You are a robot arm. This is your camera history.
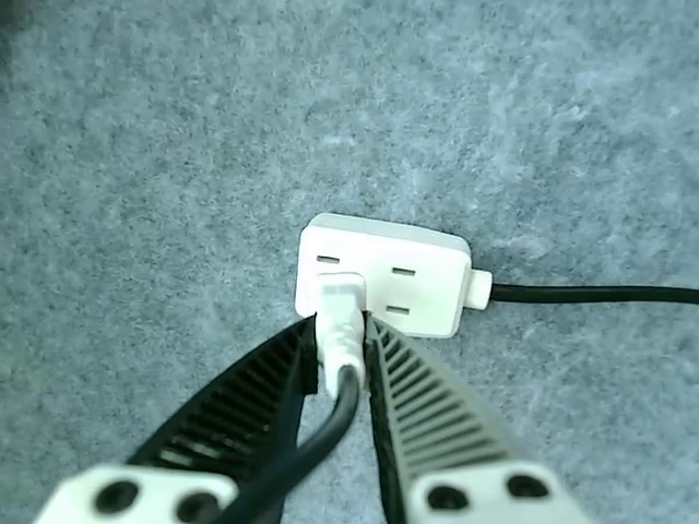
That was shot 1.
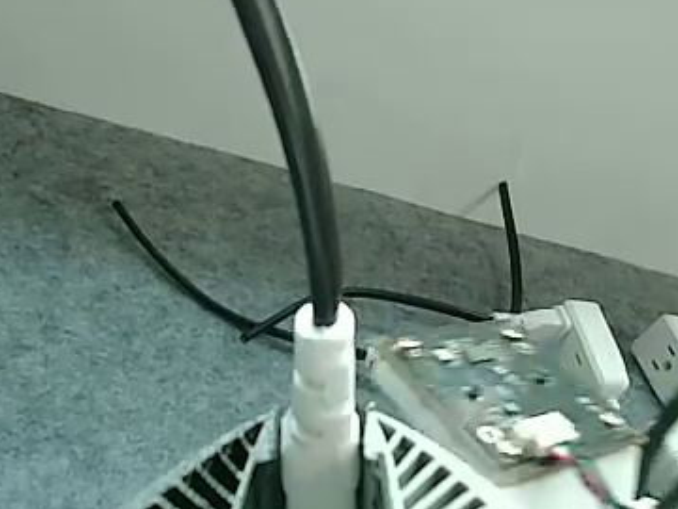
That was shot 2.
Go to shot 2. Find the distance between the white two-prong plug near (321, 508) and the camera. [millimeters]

127mm

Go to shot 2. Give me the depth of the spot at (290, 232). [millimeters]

411mm

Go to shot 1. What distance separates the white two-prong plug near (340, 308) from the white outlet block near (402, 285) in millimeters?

23mm

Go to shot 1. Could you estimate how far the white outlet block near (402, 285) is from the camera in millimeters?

142mm

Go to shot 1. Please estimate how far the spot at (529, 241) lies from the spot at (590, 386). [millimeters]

56mm

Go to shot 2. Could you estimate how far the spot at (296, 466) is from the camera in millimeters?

125mm

